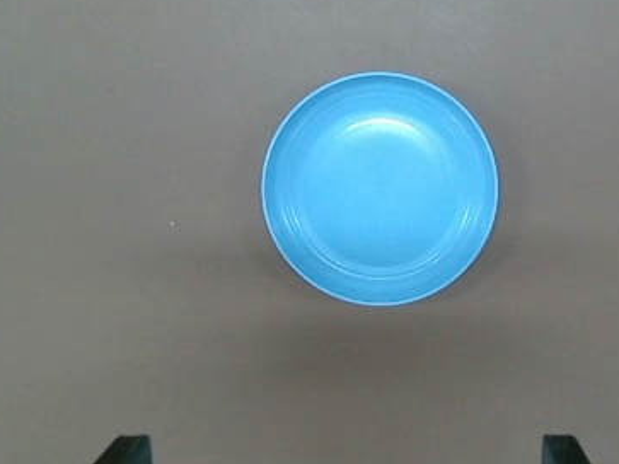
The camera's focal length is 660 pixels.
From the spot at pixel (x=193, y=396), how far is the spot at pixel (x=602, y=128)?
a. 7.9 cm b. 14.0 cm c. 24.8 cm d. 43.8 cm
d.
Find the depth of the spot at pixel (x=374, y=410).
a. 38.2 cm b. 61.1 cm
b.
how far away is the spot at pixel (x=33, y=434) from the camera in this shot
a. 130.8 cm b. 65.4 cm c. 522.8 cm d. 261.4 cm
b.
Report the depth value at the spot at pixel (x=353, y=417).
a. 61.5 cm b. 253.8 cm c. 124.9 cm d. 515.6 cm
a.
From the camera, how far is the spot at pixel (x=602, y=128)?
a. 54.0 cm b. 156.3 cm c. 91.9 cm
a.
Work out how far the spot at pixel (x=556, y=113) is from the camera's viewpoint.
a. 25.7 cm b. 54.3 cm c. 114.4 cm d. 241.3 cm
b.
